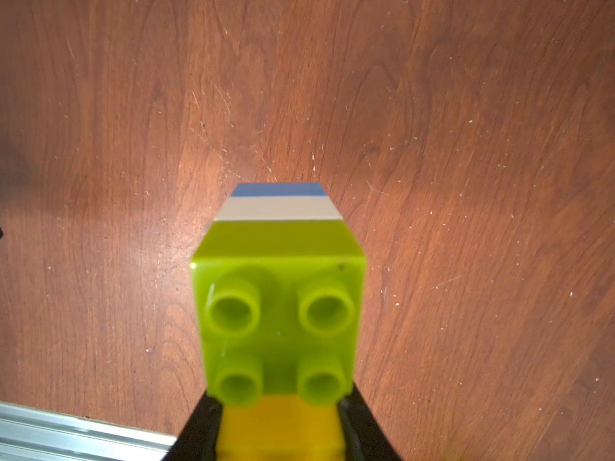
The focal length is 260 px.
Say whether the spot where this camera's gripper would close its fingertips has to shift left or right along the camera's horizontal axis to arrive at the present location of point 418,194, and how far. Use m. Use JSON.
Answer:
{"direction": "right", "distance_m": 0.088}

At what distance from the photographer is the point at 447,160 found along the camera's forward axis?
0.635ft

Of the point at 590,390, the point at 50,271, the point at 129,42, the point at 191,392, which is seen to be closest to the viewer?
the point at 129,42

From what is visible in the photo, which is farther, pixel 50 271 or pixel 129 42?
pixel 50 271

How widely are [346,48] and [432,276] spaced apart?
170 millimetres

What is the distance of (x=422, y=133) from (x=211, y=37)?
0.155 metres

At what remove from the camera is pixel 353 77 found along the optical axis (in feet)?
0.578

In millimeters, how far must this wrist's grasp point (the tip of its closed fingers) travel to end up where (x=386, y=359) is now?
165

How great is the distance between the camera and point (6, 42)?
0.514ft

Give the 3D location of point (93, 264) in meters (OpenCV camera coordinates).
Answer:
(-0.174, 0.026, 0.197)

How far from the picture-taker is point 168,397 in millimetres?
232

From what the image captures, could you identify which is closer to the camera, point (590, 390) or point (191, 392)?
point (191, 392)

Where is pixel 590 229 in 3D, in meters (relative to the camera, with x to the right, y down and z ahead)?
(0.215, -0.001, 0.214)

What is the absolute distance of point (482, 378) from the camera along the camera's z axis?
243mm

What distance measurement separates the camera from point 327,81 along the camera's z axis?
0.176 metres

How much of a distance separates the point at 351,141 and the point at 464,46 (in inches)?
3.54

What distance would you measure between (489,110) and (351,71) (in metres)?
0.099

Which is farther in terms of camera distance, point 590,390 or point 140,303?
point 590,390

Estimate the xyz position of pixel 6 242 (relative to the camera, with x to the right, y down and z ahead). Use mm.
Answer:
(-240, 9, 188)

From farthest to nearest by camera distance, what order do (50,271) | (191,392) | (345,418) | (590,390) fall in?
(590,390) > (191,392) > (50,271) > (345,418)

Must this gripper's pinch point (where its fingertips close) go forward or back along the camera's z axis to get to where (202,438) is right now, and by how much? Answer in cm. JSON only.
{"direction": "back", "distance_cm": 3.3}

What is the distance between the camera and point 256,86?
0.570 feet

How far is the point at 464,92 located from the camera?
0.183m

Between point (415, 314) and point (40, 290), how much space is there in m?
0.313

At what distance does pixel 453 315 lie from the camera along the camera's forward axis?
8.86 inches

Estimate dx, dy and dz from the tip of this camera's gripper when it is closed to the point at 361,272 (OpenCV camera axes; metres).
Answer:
(0.018, -0.041, -0.037)

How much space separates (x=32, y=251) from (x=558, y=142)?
0.405 metres
